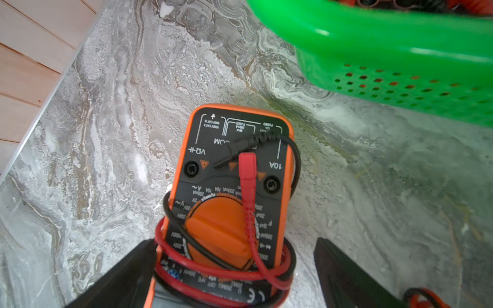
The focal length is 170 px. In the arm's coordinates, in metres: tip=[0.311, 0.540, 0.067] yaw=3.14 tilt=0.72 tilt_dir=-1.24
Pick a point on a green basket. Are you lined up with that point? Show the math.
Green basket: at (413, 60)
Where the gripper would land if lowered vertically: (238, 250)
Error right in the image ≈ 0.081 m
Error up in the image ≈ 0.080 m
Image right, in the arm's axes = (cos(yaw), sin(yaw)) = (cos(3.14), sin(3.14)) = (-1.000, 0.002)
Image up, in the arm's axes = (-sin(yaw), cos(yaw)) = (-0.002, -1.000)
Move = error right × image right + error up × image up = 0.081 × (-1.000, 0.002) + 0.080 × (-0.002, -1.000) = (-0.081, -0.080) m
Goal = tip + move = (0.311, 0.540) + (-0.081, -0.080) = (0.230, 0.460) m
Distance to move = √((-0.081)² + (-0.080)²) = 0.114 m
Lined up (within 0.02 m)? 0.114 ≥ 0.02, so no
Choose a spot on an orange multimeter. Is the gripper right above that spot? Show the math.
Orange multimeter: at (206, 193)
Where the gripper would land if lowered vertically: (238, 250)
Error right in the image ≈ -0.021 m
Error up in the image ≈ 0.028 m
Image right, in the arm's axes = (cos(yaw), sin(yaw)) = (cos(3.14), sin(3.14)) = (-1.000, 0.002)
Image up, in the arm's axes = (-sin(yaw), cos(yaw)) = (-0.002, -1.000)
Move = error right × image right + error up × image up = -0.021 × (-1.000, 0.002) + 0.028 × (-0.002, -1.000) = (0.021, -0.028) m
Goal = tip + move = (0.311, 0.540) + (0.021, -0.028) = (0.332, 0.512) m
Distance to move = √(0.021² + (-0.028)²) = 0.035 m
Lined up (within 0.02 m)? 0.035 ≥ 0.02, so no
